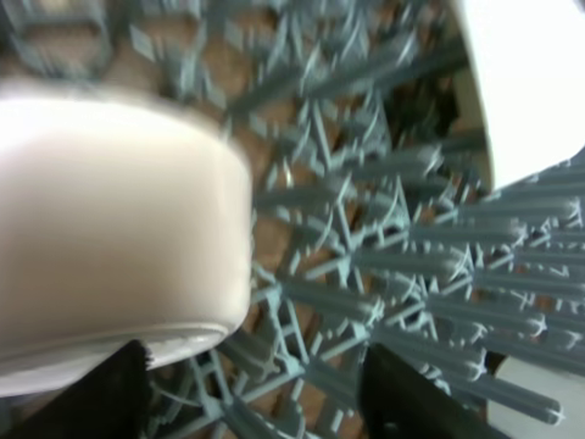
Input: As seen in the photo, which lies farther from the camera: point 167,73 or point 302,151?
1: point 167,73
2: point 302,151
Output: 2: point 302,151
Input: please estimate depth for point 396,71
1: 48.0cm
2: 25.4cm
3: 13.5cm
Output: 2: 25.4cm
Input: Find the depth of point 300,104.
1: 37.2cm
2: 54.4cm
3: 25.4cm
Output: 3: 25.4cm
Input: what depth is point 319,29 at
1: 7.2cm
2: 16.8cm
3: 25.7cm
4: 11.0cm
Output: 3: 25.7cm
